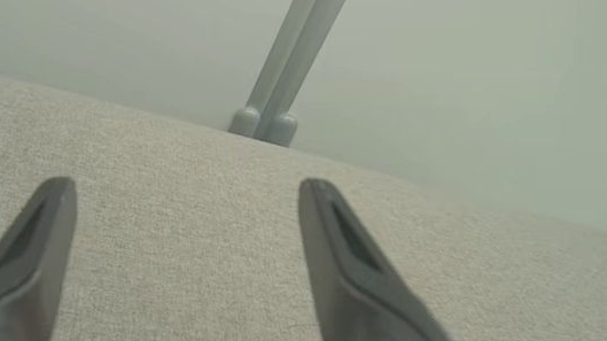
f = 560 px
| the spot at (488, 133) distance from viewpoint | 37.3 inches |
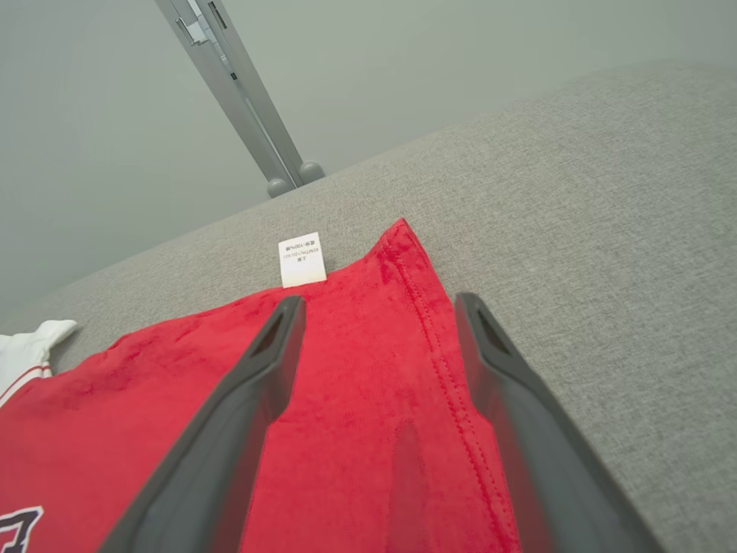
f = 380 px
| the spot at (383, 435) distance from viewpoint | 6.1 inches |
